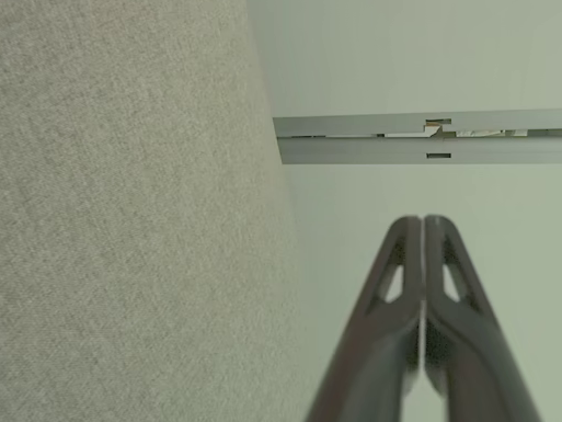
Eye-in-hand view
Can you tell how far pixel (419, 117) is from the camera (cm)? around 70.5 cm
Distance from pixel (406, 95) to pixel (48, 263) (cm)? around 56.3 cm
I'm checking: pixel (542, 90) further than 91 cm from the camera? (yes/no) no
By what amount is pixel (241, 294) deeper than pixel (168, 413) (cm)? around 8.0 cm
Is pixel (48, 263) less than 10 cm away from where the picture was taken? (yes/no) no
